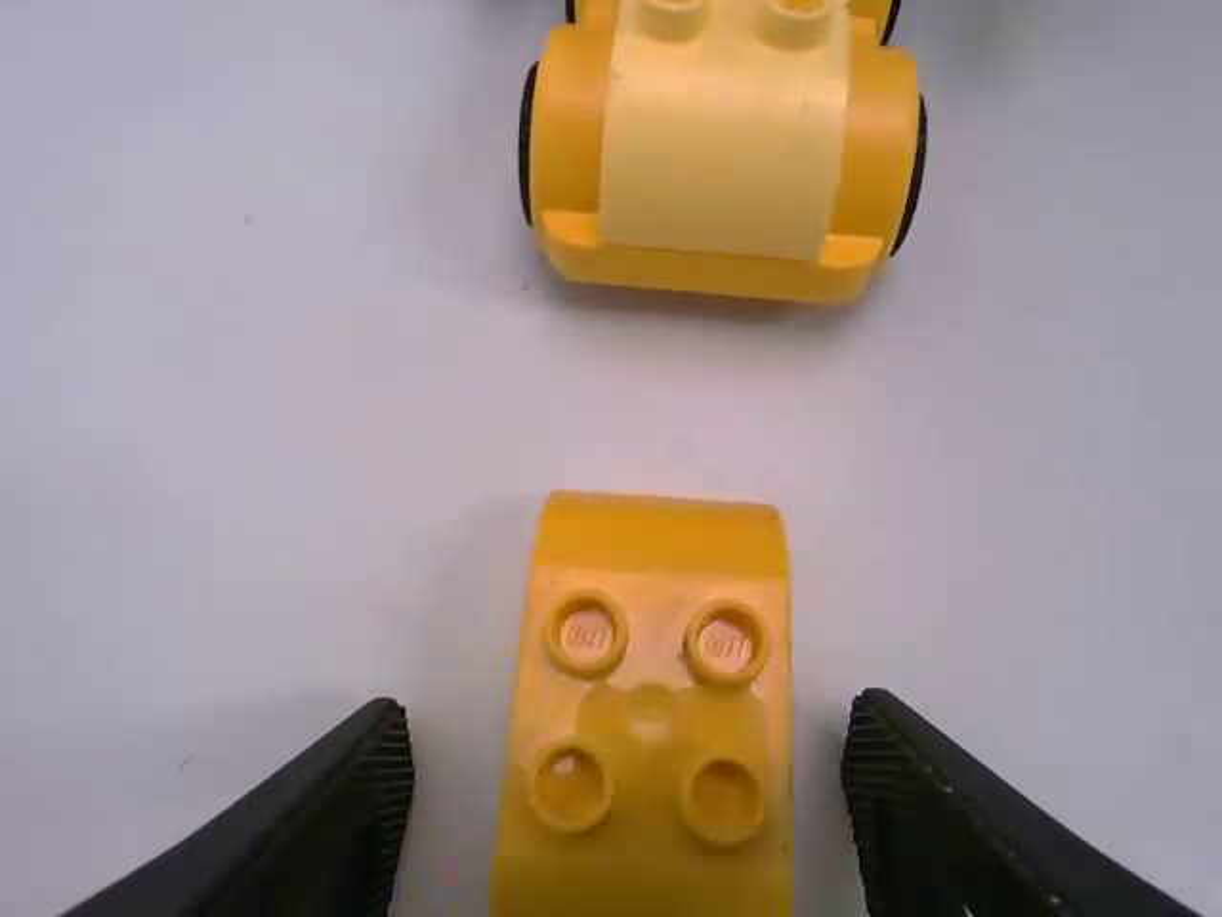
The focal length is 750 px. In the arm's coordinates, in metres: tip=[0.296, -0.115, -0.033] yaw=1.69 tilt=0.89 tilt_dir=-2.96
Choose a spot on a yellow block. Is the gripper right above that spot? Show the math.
Yellow block: at (646, 793)
Where the gripper would land: (631, 736)
Offset right in the picture ≈ 0.002 m
Offset up in the picture ≈ -0.006 m
Picture right, in the arm's axes = (cos(yaw), sin(yaw)) = (cos(1.69), sin(1.69)) = (-0.119, 0.993)
Picture up, in the arm's axes = (-sin(yaw), cos(yaw)) = (-0.993, -0.119)
Move = offset right × picture right + offset up × picture up = 0.002 × (-0.119, 0.993) + (-0.006) × (-0.993, -0.119) = (0.006, 0.003) m
New position = tip + move = (0.296, -0.115) + (0.006, 0.003) = (0.302, -0.112) m
Length of the move = √(0.006² + 0.003²) = 0.007 m
Lined up (within 0.02 m)? 0.007 < 0.02, so yes
